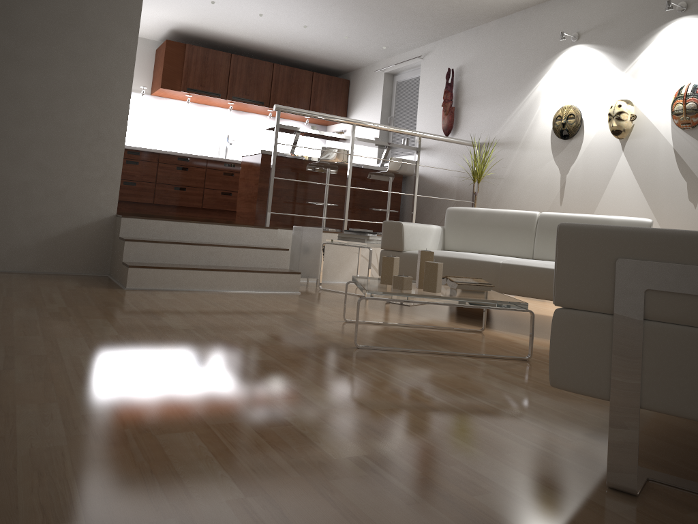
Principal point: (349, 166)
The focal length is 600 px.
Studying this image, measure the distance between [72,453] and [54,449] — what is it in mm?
44

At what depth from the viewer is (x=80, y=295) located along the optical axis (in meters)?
3.35

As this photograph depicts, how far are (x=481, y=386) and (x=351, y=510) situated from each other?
1113mm

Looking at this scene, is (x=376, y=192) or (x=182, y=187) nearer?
(x=376, y=192)

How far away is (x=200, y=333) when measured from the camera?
2593 millimetres

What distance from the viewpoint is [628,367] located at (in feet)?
4.31

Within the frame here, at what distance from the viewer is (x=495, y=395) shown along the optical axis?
2.01 m

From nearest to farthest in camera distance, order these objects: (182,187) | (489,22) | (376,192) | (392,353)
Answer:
(392,353)
(489,22)
(376,192)
(182,187)

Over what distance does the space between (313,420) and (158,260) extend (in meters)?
2.79

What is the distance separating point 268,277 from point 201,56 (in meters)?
4.45

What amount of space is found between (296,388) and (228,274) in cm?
230

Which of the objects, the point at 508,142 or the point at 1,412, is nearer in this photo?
the point at 1,412

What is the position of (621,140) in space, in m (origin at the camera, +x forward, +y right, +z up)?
(4.80, 2.19, 0.21)

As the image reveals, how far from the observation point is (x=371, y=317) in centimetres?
349

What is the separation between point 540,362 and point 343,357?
90 centimetres

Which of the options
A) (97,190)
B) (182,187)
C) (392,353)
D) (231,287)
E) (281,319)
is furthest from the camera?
(182,187)

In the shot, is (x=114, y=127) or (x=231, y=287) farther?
(x=114, y=127)

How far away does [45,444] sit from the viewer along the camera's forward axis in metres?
1.29

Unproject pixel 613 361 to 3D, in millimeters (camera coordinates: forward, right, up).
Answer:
(1332, 591, -436)

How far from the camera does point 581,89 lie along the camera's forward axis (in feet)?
17.1

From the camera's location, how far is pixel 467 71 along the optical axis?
6583mm

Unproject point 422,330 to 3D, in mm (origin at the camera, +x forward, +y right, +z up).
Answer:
(3190, 395, -877)

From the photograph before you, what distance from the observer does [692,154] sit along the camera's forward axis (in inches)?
169
